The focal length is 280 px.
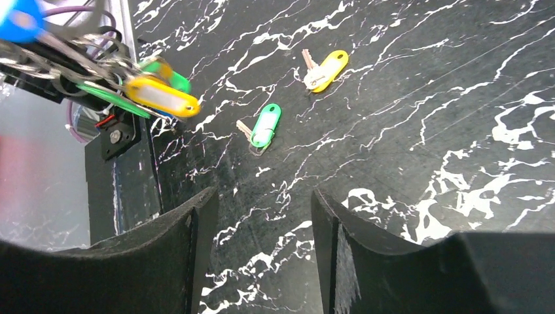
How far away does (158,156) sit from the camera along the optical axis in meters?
0.35

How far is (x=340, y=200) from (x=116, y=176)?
11.96 inches

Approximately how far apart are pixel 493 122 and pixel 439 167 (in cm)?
4.9

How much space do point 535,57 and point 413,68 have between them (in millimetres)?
79

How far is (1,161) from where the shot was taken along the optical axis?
55.8cm

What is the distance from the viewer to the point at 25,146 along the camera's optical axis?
0.53m

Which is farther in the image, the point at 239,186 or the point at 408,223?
the point at 239,186

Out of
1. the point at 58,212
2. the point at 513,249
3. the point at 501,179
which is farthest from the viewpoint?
the point at 58,212

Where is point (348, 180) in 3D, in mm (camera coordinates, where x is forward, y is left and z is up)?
(237, -59, -17)

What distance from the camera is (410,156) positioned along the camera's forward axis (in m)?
0.22

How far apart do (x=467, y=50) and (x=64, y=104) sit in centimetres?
60.5

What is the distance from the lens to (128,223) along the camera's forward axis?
34.6cm

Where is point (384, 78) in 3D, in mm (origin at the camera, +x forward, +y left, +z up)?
(248, -93, 71)

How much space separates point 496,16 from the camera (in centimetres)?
22.0

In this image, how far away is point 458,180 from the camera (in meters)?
0.20

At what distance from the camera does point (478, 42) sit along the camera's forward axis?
8.71 inches

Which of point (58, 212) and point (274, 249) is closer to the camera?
point (274, 249)

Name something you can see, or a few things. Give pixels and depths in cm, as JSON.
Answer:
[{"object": "yellow plastic tag", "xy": [327, 67], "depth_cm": 27.2}, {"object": "green plastic tag", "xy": [265, 125], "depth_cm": 28.3}]
